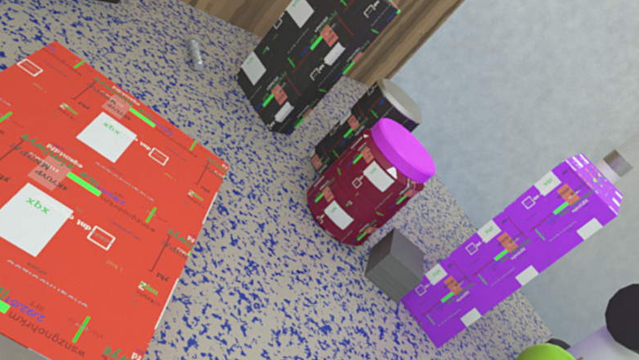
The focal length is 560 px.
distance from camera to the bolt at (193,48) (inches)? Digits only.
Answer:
24.2
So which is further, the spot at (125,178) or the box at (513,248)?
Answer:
box at (513,248)
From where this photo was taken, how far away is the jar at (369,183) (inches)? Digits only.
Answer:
20.4
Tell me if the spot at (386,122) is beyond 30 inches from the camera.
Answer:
No.
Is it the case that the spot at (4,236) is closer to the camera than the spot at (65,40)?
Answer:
Yes.
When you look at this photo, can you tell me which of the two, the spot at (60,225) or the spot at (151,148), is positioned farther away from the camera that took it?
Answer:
spot at (151,148)
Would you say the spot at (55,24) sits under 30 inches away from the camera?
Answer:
Yes.
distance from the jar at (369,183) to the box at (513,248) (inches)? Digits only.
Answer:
5.5
